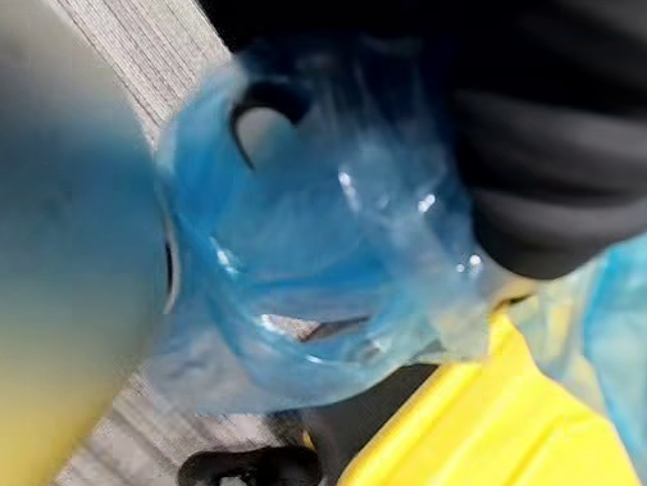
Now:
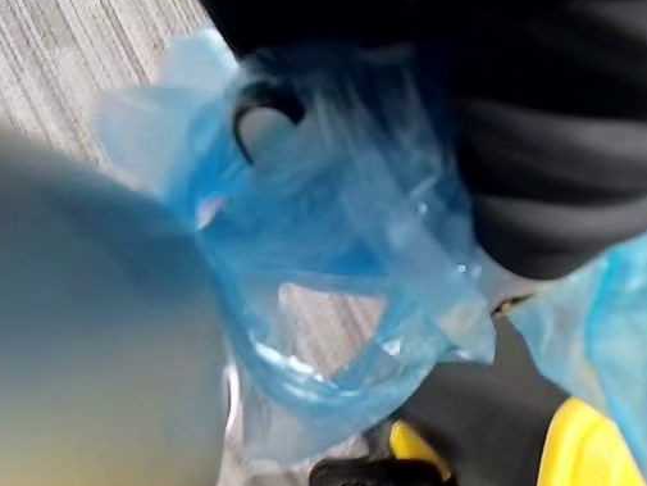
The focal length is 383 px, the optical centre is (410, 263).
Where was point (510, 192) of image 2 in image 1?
on the gripper
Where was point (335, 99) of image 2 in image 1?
moved
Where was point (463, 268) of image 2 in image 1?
moved
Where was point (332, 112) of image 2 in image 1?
moved
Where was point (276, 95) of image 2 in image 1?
on the gripper
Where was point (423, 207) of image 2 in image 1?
moved
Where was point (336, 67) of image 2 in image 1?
moved
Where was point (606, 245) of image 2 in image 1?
on the gripper
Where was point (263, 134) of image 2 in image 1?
moved
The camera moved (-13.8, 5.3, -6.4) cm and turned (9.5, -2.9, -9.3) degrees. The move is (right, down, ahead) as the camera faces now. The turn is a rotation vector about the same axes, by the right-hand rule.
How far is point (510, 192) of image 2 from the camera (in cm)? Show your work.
In image 1: it moves with the camera, so can't triangulate
Depth ≈ 5.9 cm
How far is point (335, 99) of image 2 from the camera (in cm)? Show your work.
In image 1: it moved, so can't triangulate
Depth ≈ 7.0 cm
